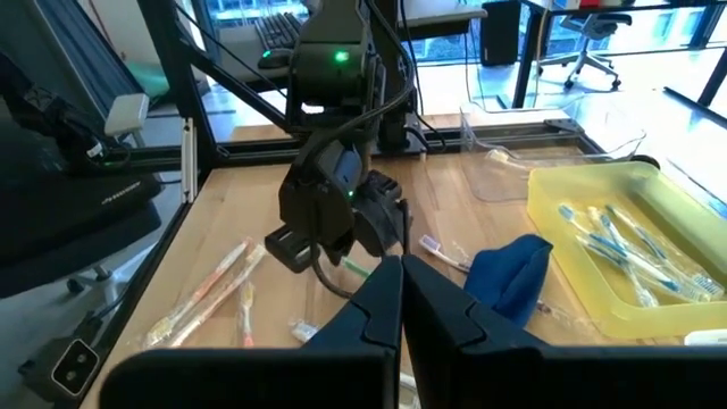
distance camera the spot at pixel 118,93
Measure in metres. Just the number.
2.750

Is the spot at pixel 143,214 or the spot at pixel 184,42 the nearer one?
spot at pixel 184,42

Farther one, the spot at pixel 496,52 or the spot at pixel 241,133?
spot at pixel 496,52

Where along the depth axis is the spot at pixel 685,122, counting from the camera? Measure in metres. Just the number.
2.602

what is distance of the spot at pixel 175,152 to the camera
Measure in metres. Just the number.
0.750

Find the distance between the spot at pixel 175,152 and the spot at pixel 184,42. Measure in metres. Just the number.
0.247

